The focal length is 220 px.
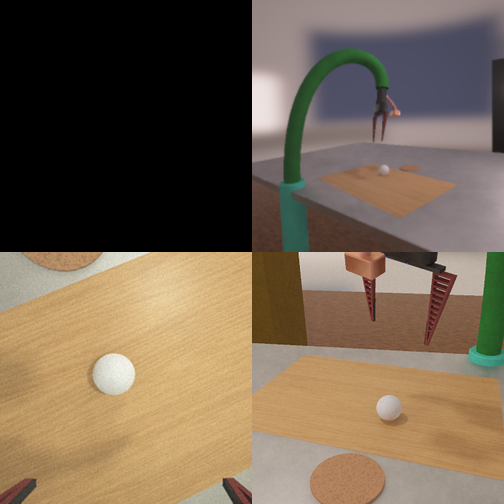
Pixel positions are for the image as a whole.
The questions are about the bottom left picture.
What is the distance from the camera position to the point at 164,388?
262 mm

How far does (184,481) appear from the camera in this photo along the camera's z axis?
0.299m

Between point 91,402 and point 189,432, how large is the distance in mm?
130

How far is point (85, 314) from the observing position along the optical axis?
0.235m

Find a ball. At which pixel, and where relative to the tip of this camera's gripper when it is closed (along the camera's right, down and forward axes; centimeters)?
[113, 374], offset (-1.3, -5.9, 9.1)

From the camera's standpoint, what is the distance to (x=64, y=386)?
0.254 m

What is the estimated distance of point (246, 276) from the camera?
233mm

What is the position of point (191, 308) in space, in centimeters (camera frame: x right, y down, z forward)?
(7.3, -7.7, 23.9)

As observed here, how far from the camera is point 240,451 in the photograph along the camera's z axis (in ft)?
0.961

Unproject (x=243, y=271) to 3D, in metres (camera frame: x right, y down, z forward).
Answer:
(0.131, -0.119, 0.231)

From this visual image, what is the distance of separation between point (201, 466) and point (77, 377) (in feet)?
0.667

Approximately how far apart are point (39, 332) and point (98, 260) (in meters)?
0.093

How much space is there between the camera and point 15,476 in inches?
10.99

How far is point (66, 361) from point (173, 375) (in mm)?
122

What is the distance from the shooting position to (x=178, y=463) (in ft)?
0.953
